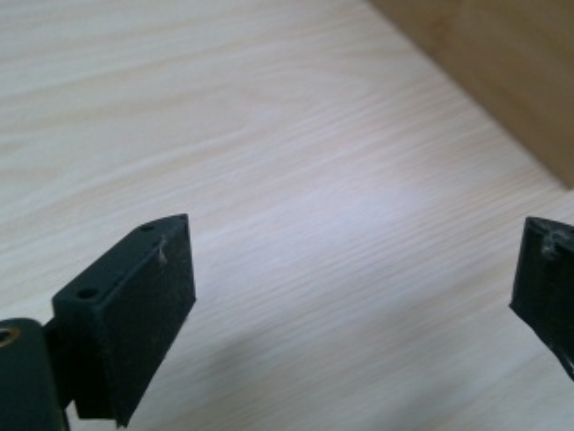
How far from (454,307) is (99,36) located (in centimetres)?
21.1

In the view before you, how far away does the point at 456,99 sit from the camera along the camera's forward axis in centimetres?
17.1

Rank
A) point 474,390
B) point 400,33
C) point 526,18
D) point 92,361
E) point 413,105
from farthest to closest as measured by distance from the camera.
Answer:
point 400,33
point 413,105
point 526,18
point 474,390
point 92,361

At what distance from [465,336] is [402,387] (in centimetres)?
2.5

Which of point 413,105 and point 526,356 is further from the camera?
point 413,105

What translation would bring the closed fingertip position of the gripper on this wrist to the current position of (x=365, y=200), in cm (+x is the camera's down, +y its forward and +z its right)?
(-1.3, 3.0, 1.0)

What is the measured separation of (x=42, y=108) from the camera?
0.580 feet

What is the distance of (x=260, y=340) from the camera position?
11.6cm

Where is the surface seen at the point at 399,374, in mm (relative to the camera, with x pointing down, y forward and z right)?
(45, 108, 32)

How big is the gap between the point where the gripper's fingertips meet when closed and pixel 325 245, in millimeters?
22

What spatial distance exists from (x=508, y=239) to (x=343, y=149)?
0.070 meters

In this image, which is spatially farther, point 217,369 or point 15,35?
point 15,35

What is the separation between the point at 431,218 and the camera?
0.448 ft

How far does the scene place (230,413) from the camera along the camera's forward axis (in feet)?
0.347

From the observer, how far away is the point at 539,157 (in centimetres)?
14.7

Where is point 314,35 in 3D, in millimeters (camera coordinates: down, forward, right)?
(-94, 202, 15)

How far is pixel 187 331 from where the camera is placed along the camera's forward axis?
11.9 centimetres

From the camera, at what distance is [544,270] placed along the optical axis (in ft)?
0.259

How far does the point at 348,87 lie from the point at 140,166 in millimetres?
97

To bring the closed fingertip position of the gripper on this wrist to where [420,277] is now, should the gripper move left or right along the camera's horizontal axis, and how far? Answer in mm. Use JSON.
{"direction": "right", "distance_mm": 25}

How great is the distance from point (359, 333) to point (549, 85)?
4.38 inches

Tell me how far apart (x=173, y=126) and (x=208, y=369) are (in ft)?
0.333

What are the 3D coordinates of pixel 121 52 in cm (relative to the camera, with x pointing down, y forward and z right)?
(-8.0, 19.9, -8.1)

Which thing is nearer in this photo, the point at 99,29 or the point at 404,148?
the point at 404,148

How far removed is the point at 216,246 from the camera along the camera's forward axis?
135mm

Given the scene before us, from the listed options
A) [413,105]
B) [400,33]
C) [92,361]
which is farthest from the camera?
[400,33]

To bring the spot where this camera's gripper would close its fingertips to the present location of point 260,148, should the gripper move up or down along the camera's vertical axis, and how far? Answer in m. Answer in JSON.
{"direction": "up", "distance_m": 0.035}
